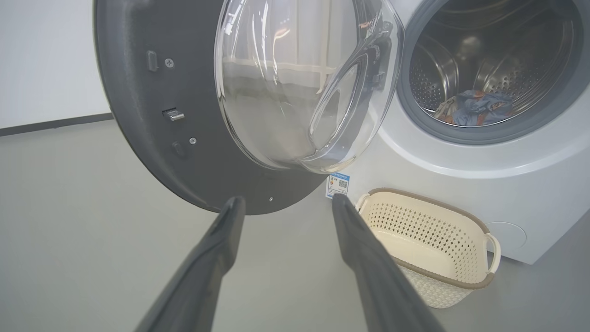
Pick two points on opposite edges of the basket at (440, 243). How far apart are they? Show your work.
True size ≈ 26.1 cm
Opposite edges: (401, 191), (475, 289)
Apparent size = √((475 - 401)² + (289 - 191)²) = 123 px
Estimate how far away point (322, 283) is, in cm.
52.7
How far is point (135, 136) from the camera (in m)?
0.206
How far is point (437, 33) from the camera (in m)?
0.648
